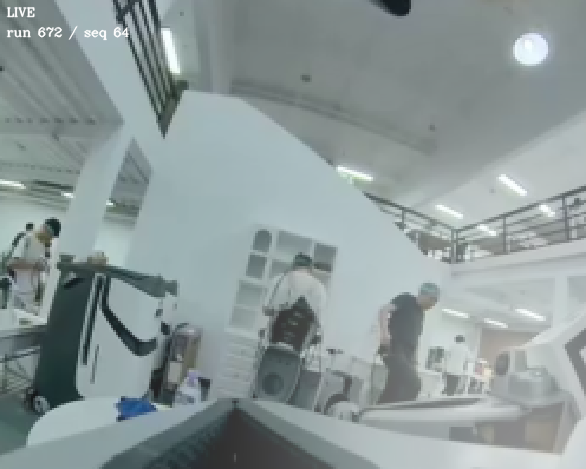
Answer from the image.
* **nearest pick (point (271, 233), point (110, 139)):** Point (110, 139)
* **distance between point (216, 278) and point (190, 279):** 0.9ft
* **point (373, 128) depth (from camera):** 20.5ft
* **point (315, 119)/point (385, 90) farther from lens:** Point (315, 119)
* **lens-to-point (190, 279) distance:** 8.3ft
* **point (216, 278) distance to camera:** 8.5ft
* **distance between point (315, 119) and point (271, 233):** 15.3ft
